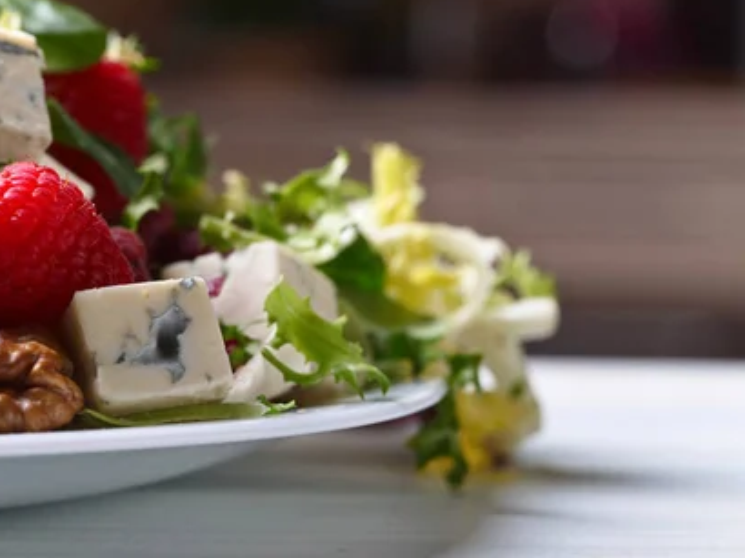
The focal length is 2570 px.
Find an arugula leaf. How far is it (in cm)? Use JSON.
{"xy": [184, 415], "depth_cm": 34.1}
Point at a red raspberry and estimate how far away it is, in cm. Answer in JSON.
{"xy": [24, 248], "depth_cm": 34.1}
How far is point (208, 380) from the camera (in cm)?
34.2
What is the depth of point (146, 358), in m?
0.338
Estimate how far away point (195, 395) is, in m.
0.341
